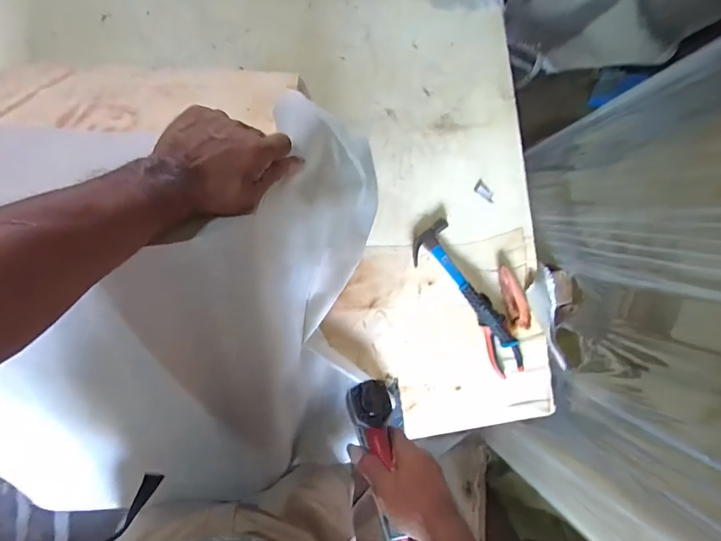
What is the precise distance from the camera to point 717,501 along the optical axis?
19.06 inches

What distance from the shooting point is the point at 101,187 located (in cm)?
29.0

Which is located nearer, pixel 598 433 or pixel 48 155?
pixel 48 155

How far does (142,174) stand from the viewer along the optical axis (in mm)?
314

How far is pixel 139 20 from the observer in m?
0.74

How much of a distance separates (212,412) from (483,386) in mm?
511

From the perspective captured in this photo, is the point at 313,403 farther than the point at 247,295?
Yes

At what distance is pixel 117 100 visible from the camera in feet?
1.88

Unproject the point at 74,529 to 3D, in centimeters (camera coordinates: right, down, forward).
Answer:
(-85.9, 77.5, 118.2)

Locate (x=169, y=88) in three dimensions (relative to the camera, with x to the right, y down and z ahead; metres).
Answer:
(-0.298, -0.284, 0.614)

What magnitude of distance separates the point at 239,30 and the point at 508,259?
0.68 meters

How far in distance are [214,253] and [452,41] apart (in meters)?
0.69

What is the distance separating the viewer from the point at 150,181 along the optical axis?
0.31m

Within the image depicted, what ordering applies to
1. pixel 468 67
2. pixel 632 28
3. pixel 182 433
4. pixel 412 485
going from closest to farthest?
pixel 412 485 < pixel 182 433 < pixel 468 67 < pixel 632 28

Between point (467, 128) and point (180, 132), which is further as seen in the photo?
point (467, 128)

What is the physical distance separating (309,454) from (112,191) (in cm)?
58.6

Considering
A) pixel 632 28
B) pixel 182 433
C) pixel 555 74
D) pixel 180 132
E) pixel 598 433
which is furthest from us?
pixel 555 74

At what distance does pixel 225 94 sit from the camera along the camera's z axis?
61.1 centimetres

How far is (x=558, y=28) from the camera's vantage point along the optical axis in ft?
3.77

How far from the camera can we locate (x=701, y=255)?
1.979 ft

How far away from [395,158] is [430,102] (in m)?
0.14

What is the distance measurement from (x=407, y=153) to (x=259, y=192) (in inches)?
18.17

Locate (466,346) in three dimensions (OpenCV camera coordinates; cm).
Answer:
(20.8, 14.9, 77.1)
